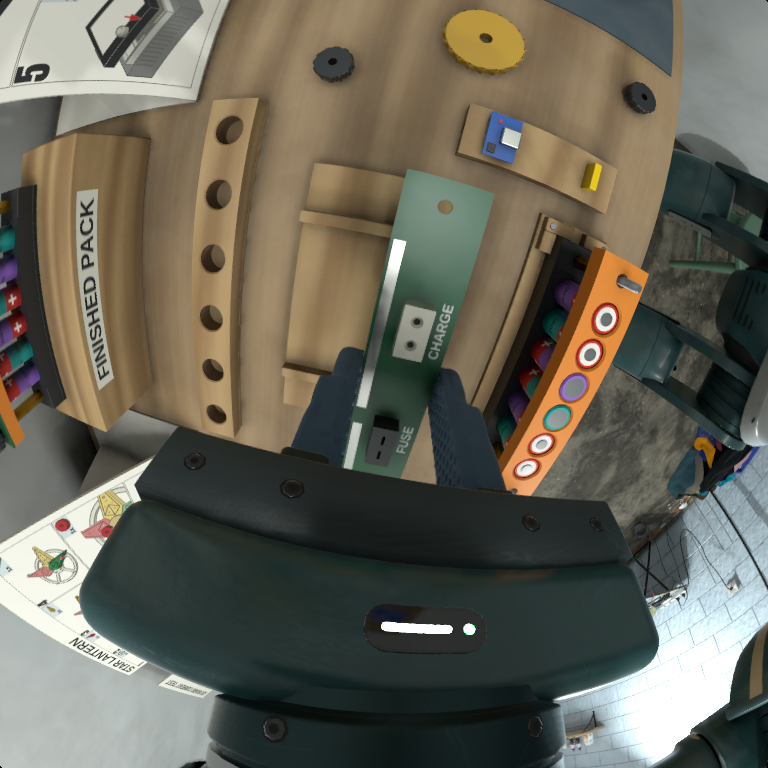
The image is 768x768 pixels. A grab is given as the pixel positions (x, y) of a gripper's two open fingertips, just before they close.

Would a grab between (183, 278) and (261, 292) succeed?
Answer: Yes

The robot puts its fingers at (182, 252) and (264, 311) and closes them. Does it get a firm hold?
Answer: Yes

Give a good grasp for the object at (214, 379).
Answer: [[189, 280], [254, 290]]

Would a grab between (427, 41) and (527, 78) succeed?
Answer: Yes

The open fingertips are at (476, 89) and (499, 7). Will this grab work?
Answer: Yes

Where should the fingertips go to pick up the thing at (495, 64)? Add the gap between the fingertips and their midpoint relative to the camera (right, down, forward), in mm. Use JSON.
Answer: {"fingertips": [[428, 21], [535, 70]], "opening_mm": 77, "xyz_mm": [65, -222, 122]}

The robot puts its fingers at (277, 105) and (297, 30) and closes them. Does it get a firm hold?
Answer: No

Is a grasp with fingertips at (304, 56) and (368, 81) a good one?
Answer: Yes

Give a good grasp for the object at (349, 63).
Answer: [[302, 83], [370, 55]]

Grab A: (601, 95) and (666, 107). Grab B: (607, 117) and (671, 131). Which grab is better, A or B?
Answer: A

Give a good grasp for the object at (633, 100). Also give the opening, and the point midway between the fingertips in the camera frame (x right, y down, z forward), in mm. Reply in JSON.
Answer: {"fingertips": [[620, 72], [649, 126]], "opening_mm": 47, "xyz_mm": [186, -210, 121]}

